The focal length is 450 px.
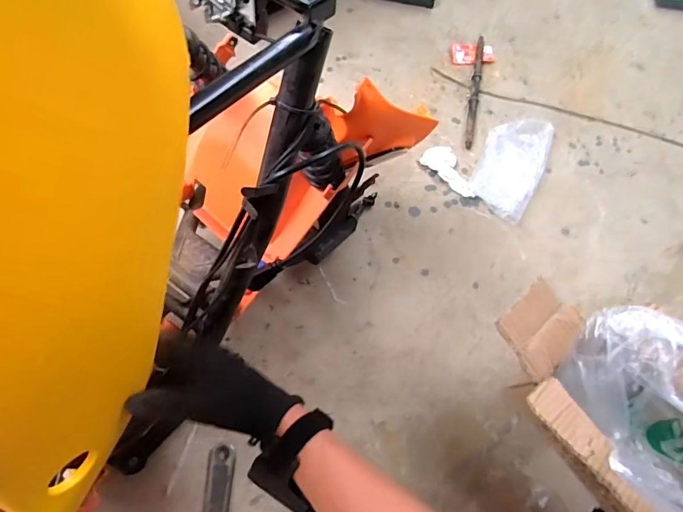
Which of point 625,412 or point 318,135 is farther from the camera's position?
point 625,412

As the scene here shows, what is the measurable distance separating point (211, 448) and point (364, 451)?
0.217 meters

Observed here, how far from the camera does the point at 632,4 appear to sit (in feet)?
3.473

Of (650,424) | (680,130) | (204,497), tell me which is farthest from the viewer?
(680,130)

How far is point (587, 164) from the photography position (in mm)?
860

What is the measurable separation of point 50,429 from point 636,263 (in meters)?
0.887

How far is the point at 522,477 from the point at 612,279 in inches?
14.97

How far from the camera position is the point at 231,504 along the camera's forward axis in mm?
602

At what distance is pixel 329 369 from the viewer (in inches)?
26.95

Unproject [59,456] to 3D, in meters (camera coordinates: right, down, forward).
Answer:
(-0.230, 0.164, 0.364)

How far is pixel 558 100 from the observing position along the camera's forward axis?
0.940 meters

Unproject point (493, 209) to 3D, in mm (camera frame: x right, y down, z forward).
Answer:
(277, -85, 813)

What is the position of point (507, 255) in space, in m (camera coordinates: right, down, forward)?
(0.292, -0.001, 0.782)

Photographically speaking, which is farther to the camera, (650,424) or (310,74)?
(650,424)

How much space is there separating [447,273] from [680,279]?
0.406 m

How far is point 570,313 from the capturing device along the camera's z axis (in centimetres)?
58.6

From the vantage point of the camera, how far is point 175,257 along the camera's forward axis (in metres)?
0.605

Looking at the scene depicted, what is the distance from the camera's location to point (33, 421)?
0.314 m

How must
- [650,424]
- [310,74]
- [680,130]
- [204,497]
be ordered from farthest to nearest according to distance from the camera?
[680,130]
[204,497]
[650,424]
[310,74]

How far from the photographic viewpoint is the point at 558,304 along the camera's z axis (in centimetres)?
58.2

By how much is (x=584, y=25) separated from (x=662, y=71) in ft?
0.656

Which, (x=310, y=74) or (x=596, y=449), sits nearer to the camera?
(x=310, y=74)

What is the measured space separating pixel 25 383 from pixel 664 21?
1.371 metres
